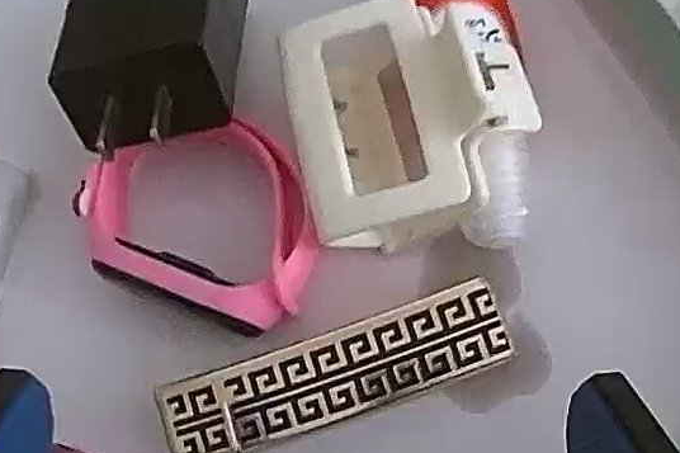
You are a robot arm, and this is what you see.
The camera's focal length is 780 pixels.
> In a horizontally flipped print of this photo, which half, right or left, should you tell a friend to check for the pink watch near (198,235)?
right
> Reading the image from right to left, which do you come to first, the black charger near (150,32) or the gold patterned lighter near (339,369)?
the gold patterned lighter
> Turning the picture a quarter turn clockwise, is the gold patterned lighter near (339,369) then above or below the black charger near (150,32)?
below
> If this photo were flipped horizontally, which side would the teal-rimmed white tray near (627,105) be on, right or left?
left
